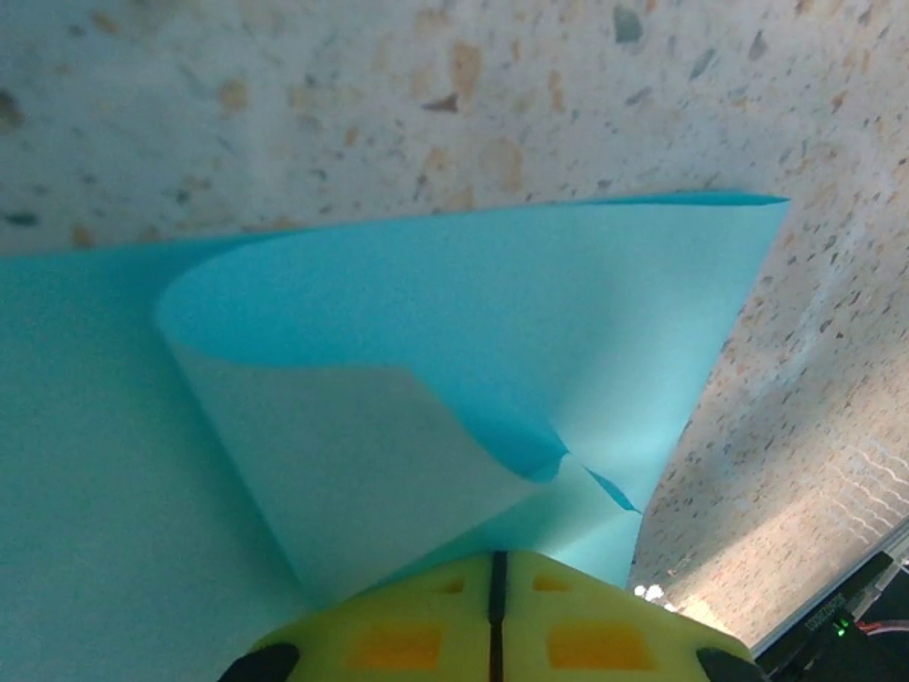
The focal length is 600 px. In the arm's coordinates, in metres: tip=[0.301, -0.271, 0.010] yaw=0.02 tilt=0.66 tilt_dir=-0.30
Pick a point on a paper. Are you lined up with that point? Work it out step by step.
Paper: pixel (457, 303)
Spot straight below the gripper: (487, 572)
Offset right in the picture ≈ -0.004 m
Offset up in the picture ≈ 0.053 m
Picture right, in the arm's axes = (cos(yaw), sin(yaw)) = (cos(0.02), sin(0.02)) = (1.000, 0.020)
Picture up, in the arm's axes = (-sin(yaw), cos(yaw)) = (-0.020, 1.000)
Move = offset right × picture right + offset up × picture up = -0.004 × (1.000, 0.020) + 0.053 × (-0.020, 1.000) = (-0.005, 0.053) m
Goal = tip + move = (0.301, -0.271) + (-0.005, 0.053) = (0.296, -0.218) m
Distance to move = √((-0.005)² + 0.053²) = 0.053 m
Lined up (within 0.02 m)? 0.053 ≥ 0.02, so no
